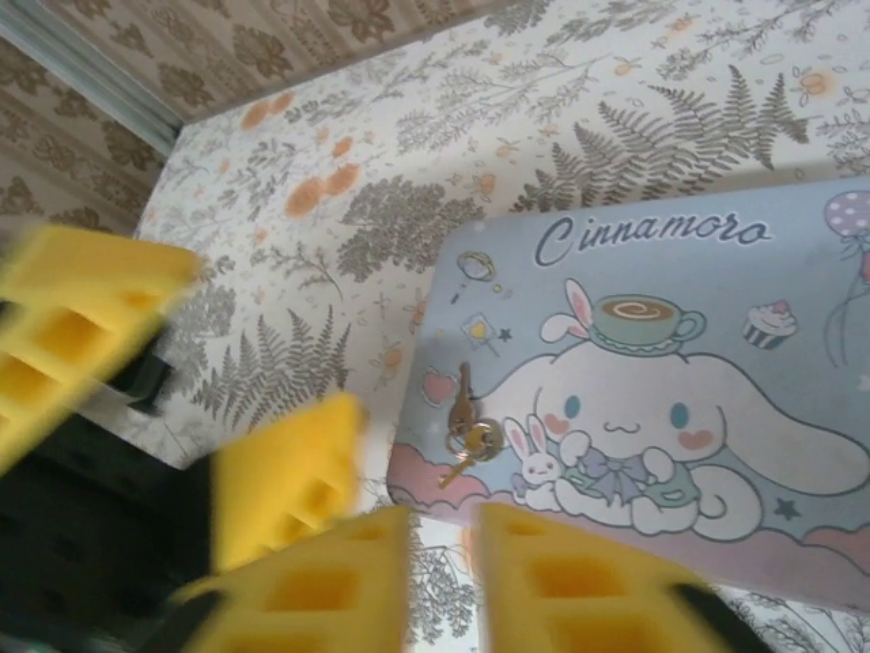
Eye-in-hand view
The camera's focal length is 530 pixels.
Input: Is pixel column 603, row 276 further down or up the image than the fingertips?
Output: Up.
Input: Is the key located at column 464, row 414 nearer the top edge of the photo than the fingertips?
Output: Yes.
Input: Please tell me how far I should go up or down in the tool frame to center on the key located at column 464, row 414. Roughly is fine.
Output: 5 cm down.
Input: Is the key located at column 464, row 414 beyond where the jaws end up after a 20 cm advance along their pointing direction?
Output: No.
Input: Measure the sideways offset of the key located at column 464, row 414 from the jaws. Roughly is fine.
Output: 1 cm to the right.
